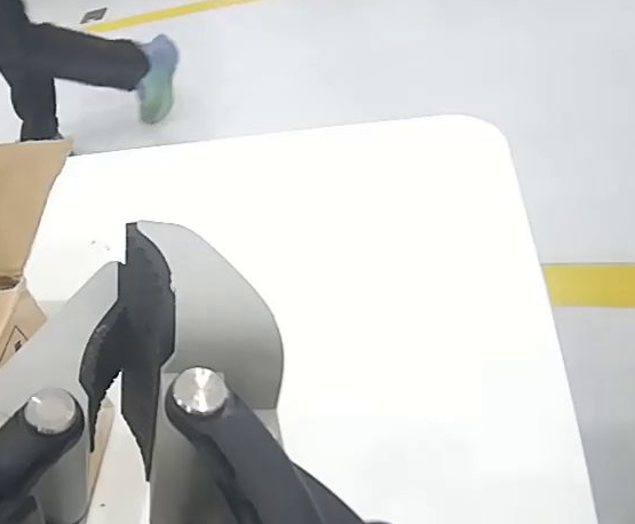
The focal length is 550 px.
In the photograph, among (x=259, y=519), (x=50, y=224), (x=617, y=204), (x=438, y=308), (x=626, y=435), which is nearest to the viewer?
(x=259, y=519)

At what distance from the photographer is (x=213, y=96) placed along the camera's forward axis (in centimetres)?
176.4

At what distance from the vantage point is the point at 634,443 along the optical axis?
3.171 feet

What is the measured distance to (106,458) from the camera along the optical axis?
0.369 m

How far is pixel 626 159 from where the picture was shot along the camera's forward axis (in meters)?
1.396

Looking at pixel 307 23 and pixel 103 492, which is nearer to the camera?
pixel 103 492

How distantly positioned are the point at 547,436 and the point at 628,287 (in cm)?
87.8

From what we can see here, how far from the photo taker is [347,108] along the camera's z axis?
164.6 centimetres

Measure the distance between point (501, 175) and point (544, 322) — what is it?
14.5cm

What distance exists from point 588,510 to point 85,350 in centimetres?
33.7

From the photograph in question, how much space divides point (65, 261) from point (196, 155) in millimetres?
185

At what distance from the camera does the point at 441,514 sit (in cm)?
34.6

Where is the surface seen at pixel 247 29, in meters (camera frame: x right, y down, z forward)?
(-0.253, -0.851, 2.020)

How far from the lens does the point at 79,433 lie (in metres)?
0.076

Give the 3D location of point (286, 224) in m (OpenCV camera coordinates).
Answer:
(-0.031, -0.033, 0.508)

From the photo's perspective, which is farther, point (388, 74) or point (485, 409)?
point (388, 74)

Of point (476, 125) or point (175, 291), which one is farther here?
point (476, 125)

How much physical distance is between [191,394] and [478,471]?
1.042ft

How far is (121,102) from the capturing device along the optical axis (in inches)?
71.40

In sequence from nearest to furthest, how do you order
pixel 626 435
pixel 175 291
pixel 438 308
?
pixel 175 291 < pixel 438 308 < pixel 626 435

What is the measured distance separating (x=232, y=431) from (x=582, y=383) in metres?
1.060

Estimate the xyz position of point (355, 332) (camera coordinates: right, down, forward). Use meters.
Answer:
(0.024, 0.052, 0.431)

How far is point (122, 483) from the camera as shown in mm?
358
